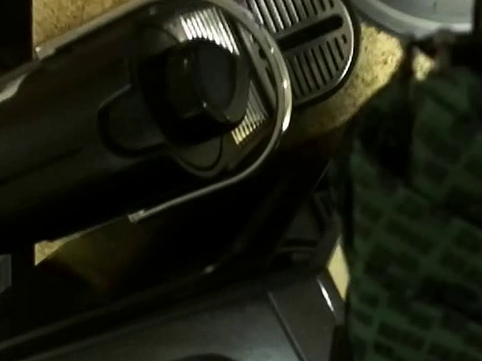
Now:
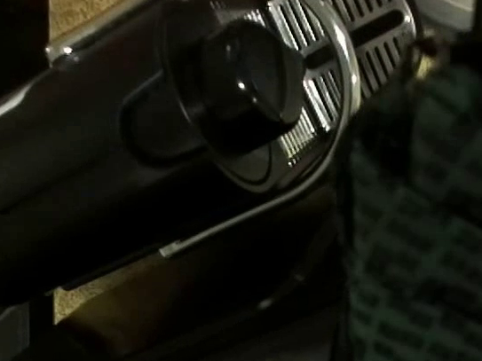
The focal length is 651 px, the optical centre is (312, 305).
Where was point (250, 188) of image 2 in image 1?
[201, 174]
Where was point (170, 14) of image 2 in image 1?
[140, 30]
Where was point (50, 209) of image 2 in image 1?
[39, 183]
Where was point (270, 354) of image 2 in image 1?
[205, 311]
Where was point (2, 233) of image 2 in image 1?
out of view
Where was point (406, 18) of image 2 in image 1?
[344, 21]
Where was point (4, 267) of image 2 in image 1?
out of view
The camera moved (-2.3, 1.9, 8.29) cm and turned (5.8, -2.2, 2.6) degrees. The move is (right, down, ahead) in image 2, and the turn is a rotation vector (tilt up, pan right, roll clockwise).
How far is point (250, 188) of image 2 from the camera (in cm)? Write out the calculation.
Match in image 1: (201, 174)
Lens distortion: small
Corrected for the turn = (201, 174) rotated by (-5.8, 2.2, -2.6) degrees = (224, 246)
Disparity in y = 246 - 188 = 58 px
Pixels from centre = 246 - 305 = -59 px
Depth = (focal length * move down - pixels from centre * move ahead) / disparity = (651 * 1.9 - (-59) * 8.29) / 58 = (1236.9 - (-489.11)) / 58 = 1726.01 / 58 = 29.8 cm
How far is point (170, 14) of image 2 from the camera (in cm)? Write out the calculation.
Match in image 1: (140, 30)
Lens distortion: small
Corrected for the turn = (140, 30) rotated by (-5.8, 2.2, -2.6) degrees = (162, 114)
Disparity in y = 114 - 14 = 100 px
Pixels from centre = 114 - 305 = -191 px
Depth = (focal length * move down - pixels from centre * move ahead) / disparity = (651 * 1.9 - (-191) * 8.29) / 100 = (1236.9 - (-1583.39)) / 100 = 2820.29 / 100 = 28.2 cm
